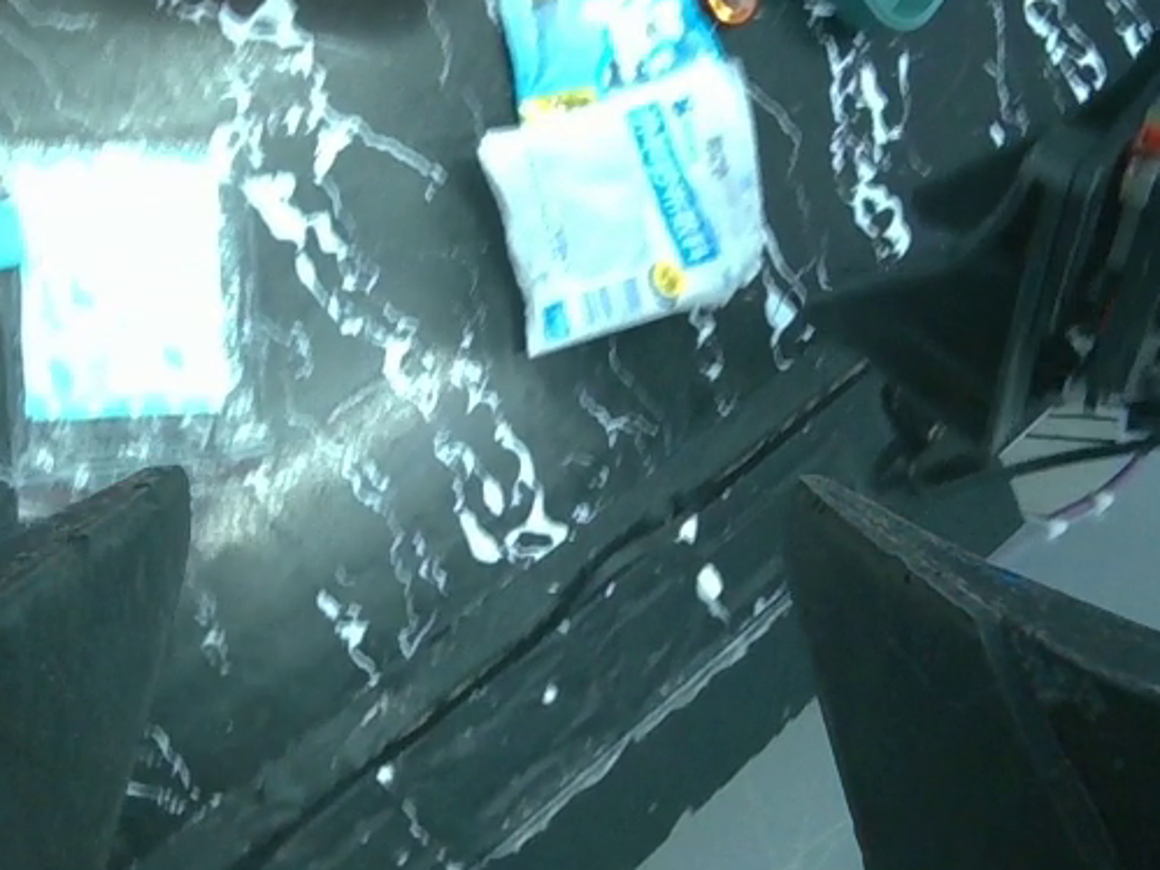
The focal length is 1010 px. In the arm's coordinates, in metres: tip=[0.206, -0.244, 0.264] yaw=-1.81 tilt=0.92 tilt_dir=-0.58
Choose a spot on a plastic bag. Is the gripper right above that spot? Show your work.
Plastic bag: pixel (607, 29)
Spot straight below the gripper: (229, 402)
Offset right in the picture: about 0.147 m
Offset up in the picture: about 0.148 m
Picture right, in the arm's axes = (cos(yaw), sin(yaw)) = (cos(-1.81), sin(-1.81)) = (-0.237, -0.972)
Picture up, in the arm's axes = (-sin(yaw), cos(yaw)) = (0.972, -0.237)
Move = offset right * picture right + offset up * picture up = 0.147 * (-0.237, -0.972) + 0.148 * (0.972, -0.237) = (0.109, -0.178) m
New position = tip + move = (0.206, -0.244) + (0.109, -0.178) = (0.315, -0.422) m
Length of the move = sqrt(0.109^2 + (-0.178)^2) = 0.209 m
Lined up (within 0.02 m)? 0.209 >= 0.02, so no
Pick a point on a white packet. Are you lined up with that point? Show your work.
White packet: pixel (621, 180)
Spot straight below the gripper: (229, 402)
Offset right in the picture: about 0.151 m
Offset up in the picture: about 0.087 m
Picture right, in the arm's axes = (cos(yaw), sin(yaw)) = (cos(-1.81), sin(-1.81)) = (-0.237, -0.972)
Picture up, in the arm's axes = (-sin(yaw), cos(yaw)) = (0.972, -0.237)
Move = offset right * picture right + offset up * picture up = 0.151 * (-0.237, -0.972) + 0.087 * (0.972, -0.237) = (0.049, -0.167) m
New position = tip + move = (0.206, -0.244) + (0.049, -0.167) = (0.255, -0.411) m
Length of the move = sqrt(0.049^2 + (-0.167)^2) = 0.174 m
Lined up (within 0.02 m)? 0.174 >= 0.02, so no
